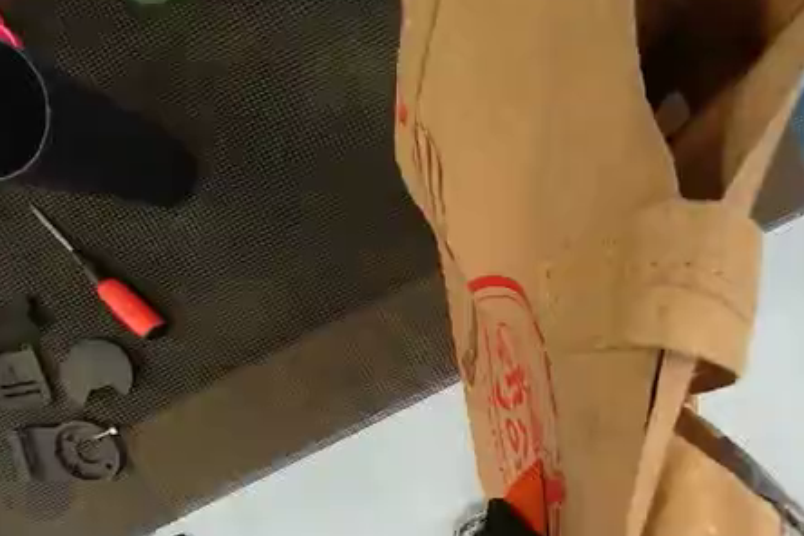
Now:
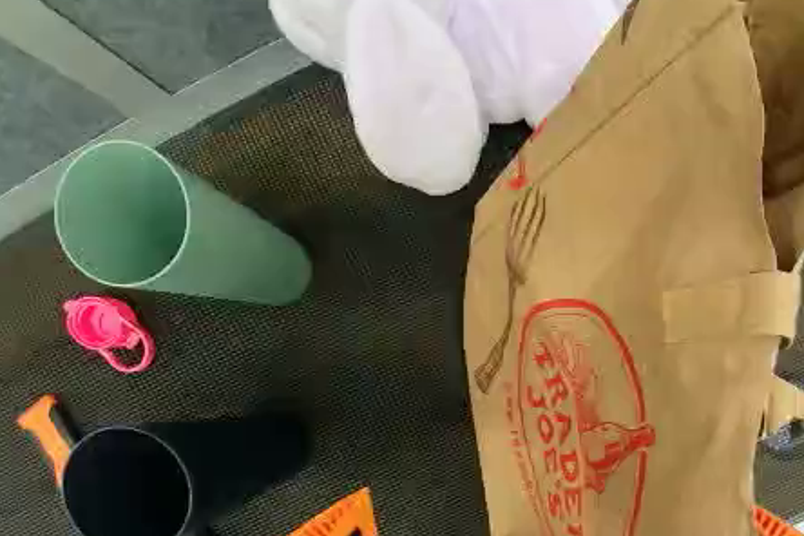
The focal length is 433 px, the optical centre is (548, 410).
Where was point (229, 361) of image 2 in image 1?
[103, 74]
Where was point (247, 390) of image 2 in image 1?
[124, 106]
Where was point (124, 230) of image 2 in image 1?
out of view
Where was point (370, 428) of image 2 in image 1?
[258, 150]
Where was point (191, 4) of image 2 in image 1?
out of view
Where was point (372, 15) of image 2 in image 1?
out of view
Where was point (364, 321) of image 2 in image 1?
[243, 26]
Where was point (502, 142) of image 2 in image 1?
out of view
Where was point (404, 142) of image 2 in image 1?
out of view
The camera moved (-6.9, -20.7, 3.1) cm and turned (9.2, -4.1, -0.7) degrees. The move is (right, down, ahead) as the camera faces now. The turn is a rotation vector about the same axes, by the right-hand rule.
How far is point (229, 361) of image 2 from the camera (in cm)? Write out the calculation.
Match in image 1: (103, 74)
Lens distortion: too large to triangulate
Estimated depth: about 43.2 cm
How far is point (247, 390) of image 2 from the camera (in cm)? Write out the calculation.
Match in image 1: (124, 106)
Lens distortion: too large to triangulate
Estimated depth: about 43.5 cm
